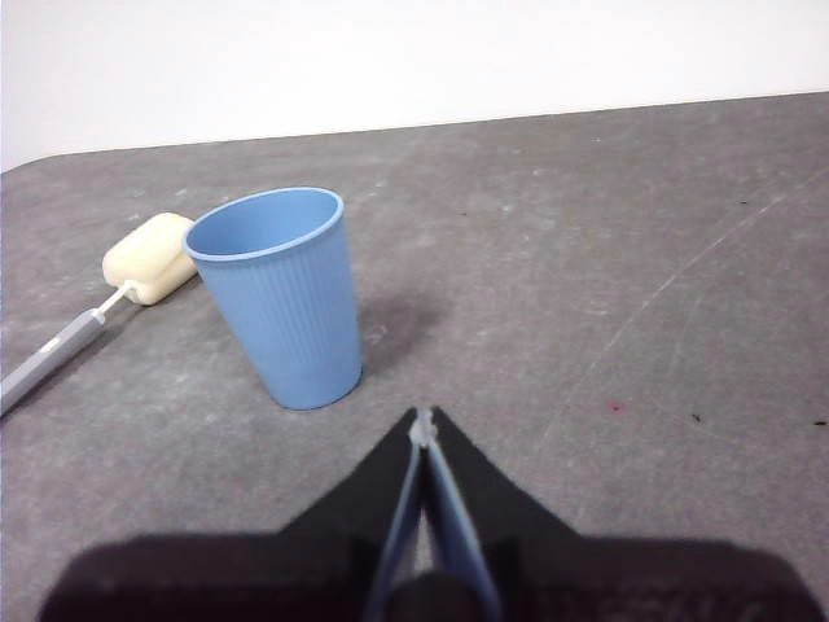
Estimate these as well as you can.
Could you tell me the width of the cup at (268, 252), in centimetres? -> 6.8 centimetres
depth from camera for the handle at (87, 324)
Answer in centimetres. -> 41.7 centimetres
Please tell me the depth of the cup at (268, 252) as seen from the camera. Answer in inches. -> 10.0 inches
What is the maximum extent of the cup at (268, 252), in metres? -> 0.118 metres
